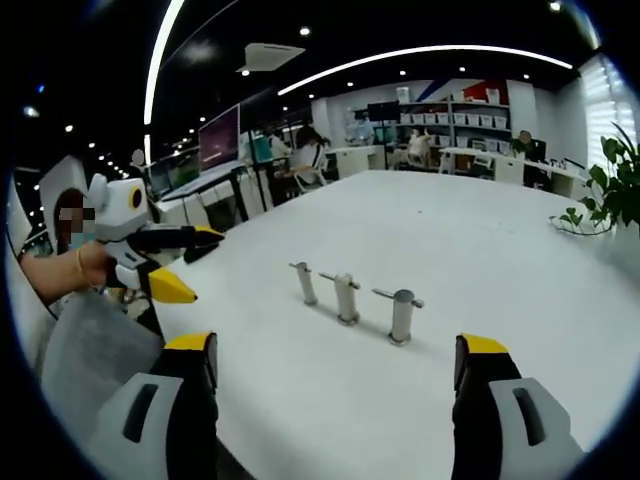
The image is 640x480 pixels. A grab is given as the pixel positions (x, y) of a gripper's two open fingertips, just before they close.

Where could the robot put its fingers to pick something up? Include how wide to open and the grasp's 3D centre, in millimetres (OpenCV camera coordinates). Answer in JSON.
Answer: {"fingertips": [[307, 292], [375, 304]], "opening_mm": 83, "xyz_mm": [10, 61, 233]}

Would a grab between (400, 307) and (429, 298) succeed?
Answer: No

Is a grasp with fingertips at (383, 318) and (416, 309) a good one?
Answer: Yes

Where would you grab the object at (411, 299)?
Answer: [[386, 311], [423, 327]]

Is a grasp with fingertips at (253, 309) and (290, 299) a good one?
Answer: No

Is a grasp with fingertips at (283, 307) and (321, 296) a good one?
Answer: No

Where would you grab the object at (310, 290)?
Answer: [[289, 291], [324, 281]]

